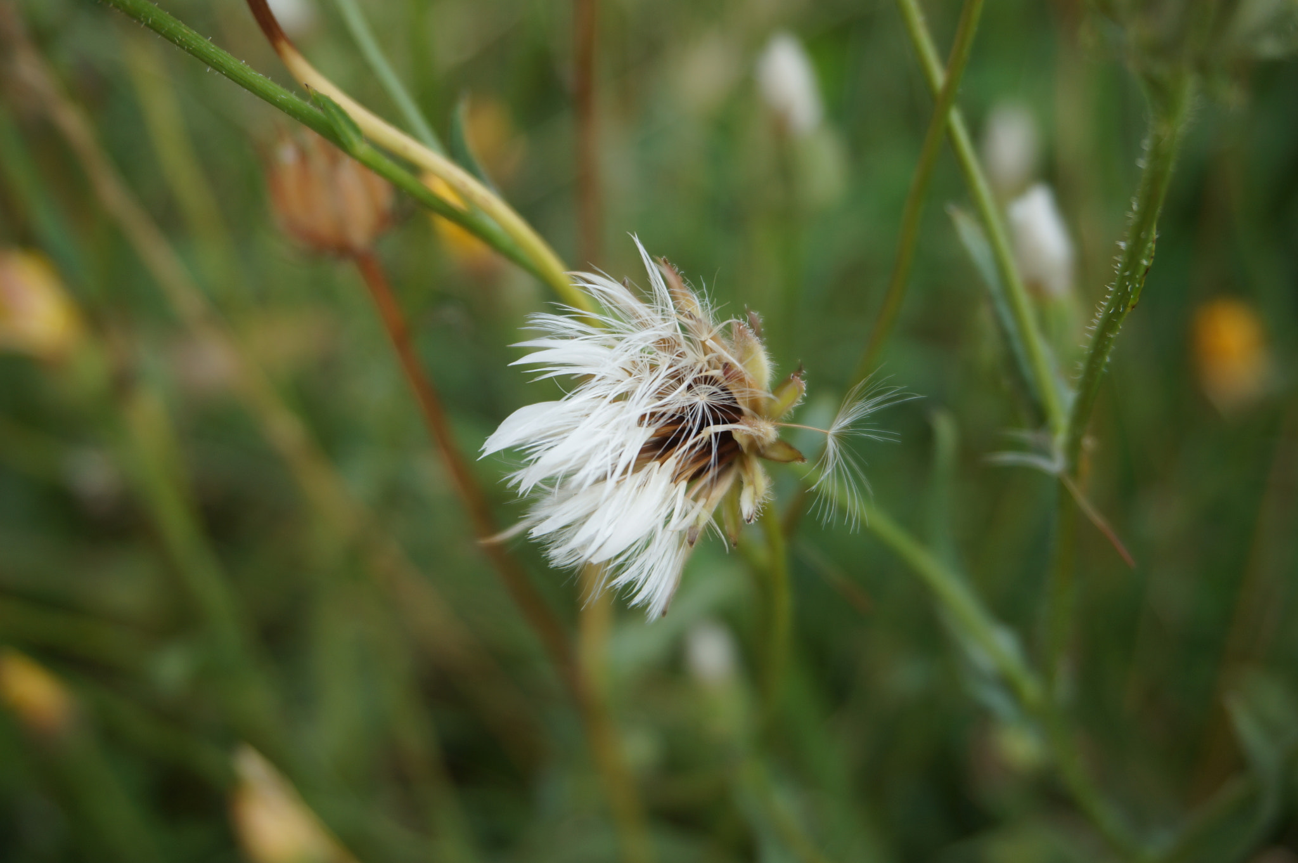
Distance of the green stem at column 997, row 657 from the lens? (in cm) Just the number.
11.3

Hey, how wide's the dandelion seed head at column 655, row 431? (in cm) Just the number.
2.2

Of the dandelion seed head at column 655, row 431 and the brown dried stem at column 460, row 468, which is a longer way from the camera?
brown dried stem

